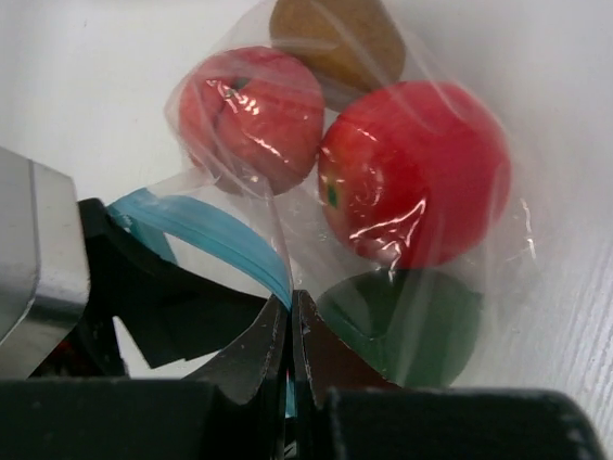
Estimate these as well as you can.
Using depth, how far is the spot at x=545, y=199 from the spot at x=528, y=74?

My estimate is 62 mm.

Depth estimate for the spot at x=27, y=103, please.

It's about 402 mm away.

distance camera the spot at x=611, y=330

The spot at x=611, y=330 sits about 190 mm away.

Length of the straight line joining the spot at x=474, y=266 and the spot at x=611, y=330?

Around 64 mm, point to point.

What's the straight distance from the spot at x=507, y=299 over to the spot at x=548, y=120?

About 89 mm apart.

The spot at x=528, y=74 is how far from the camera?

The depth is 209 mm.

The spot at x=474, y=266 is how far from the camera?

Depth: 217 mm.

